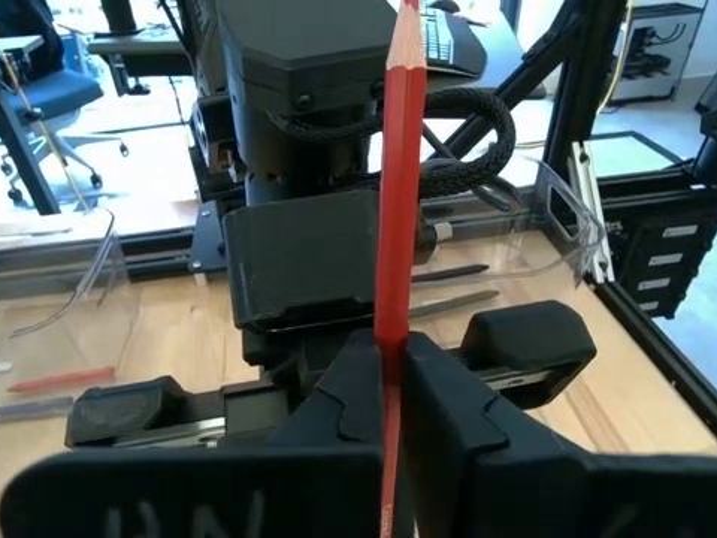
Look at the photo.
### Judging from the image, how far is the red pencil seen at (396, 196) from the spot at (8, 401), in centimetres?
about 46.9 centimetres

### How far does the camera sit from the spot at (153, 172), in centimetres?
about 275.6 centimetres

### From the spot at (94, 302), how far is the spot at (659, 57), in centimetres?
about 352.9 centimetres

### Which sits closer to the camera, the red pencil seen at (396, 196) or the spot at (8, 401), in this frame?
the red pencil seen at (396, 196)

